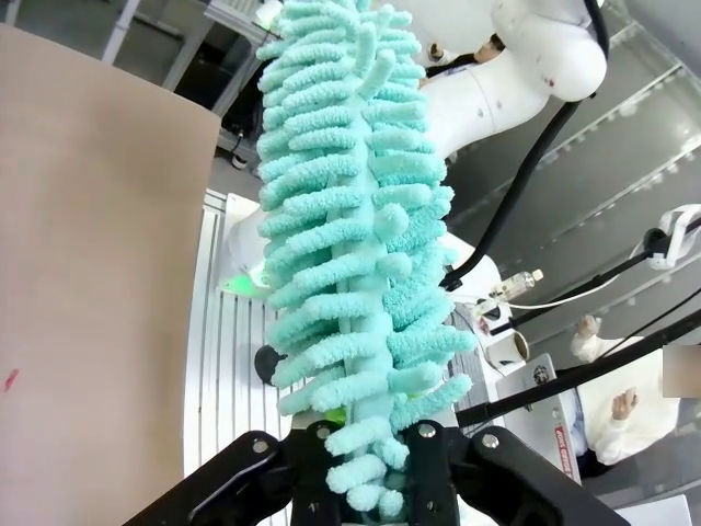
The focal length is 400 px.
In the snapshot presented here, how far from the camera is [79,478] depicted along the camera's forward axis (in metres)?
0.305

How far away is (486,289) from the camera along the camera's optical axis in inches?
48.18

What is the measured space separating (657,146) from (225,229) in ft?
8.252

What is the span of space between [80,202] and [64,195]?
0.088 ft

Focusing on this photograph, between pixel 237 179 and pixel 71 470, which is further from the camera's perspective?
pixel 237 179

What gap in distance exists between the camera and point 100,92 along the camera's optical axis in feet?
1.764

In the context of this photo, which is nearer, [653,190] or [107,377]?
[107,377]

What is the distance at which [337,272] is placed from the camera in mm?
120

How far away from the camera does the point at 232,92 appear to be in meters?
1.565

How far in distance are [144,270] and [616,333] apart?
2313 millimetres

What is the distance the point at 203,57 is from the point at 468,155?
2.092 m

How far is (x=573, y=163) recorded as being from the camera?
2320 millimetres

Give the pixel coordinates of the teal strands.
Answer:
(368, 329)

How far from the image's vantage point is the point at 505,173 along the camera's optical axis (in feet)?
8.799

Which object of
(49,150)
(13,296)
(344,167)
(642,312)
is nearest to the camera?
(344,167)

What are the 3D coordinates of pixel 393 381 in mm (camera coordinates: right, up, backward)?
(13, -34, -115)

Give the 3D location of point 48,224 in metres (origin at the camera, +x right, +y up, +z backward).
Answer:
(-0.387, 0.057, -0.403)

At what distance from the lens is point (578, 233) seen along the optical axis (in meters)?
2.231
